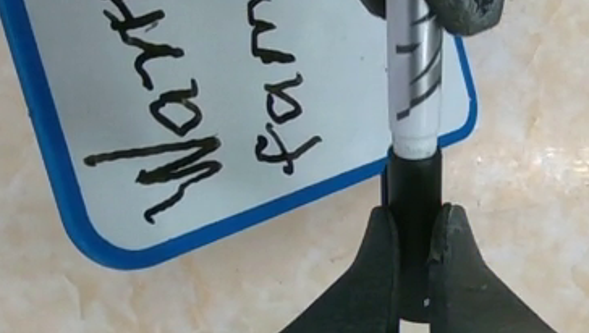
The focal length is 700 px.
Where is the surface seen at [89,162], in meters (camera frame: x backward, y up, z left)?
(-0.214, 0.002, 0.057)

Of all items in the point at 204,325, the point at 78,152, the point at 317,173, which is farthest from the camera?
the point at 204,325

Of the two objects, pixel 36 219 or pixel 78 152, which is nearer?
pixel 78 152

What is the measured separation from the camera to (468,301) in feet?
0.300

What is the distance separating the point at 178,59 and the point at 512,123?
20.1cm

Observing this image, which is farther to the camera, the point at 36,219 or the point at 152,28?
the point at 36,219

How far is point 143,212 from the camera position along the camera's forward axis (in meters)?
0.222

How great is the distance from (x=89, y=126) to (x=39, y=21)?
0.106ft

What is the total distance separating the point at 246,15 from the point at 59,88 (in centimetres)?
7.4

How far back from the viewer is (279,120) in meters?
0.260

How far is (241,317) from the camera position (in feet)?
1.285

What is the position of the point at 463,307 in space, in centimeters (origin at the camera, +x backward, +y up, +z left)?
(-8.9, -1.8, -2.2)

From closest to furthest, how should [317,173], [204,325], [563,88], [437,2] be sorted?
1. [437,2]
2. [317,173]
3. [563,88]
4. [204,325]

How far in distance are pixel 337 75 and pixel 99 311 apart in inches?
7.99

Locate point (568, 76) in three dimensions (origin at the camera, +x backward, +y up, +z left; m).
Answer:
(-0.359, 0.049, -0.148)

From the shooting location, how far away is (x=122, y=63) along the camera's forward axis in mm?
223

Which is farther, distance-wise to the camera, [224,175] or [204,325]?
[204,325]

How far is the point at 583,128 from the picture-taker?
14.20 inches

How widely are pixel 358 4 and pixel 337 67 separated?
3.2cm

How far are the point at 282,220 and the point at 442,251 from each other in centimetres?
27.4

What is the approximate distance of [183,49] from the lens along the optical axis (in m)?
0.238

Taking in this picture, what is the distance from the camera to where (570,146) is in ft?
1.189

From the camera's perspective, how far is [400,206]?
0.135m
